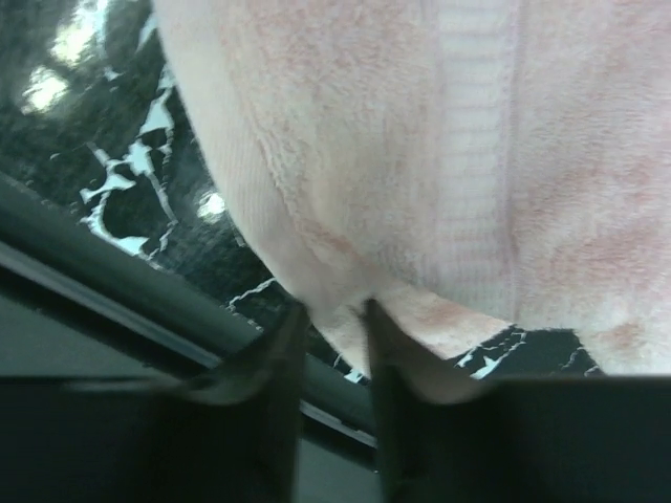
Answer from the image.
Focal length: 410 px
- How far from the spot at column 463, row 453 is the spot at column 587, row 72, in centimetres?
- 11.1 cm
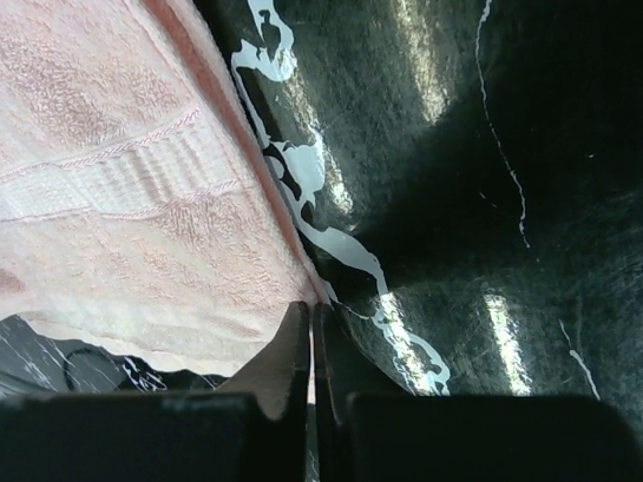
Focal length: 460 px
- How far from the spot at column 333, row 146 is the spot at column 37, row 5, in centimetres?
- 9.2 cm
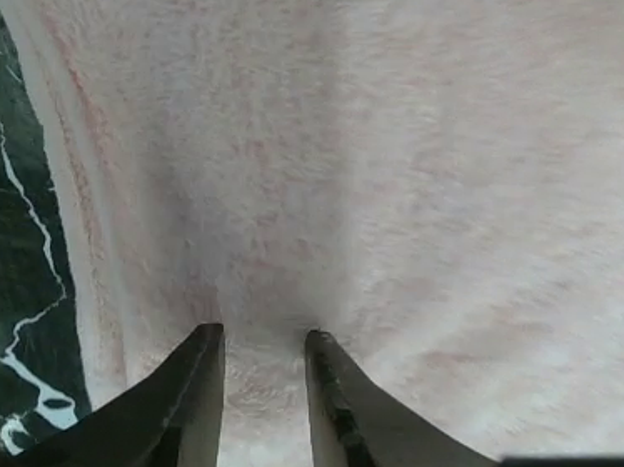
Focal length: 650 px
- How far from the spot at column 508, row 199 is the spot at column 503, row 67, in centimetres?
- 3.1 cm
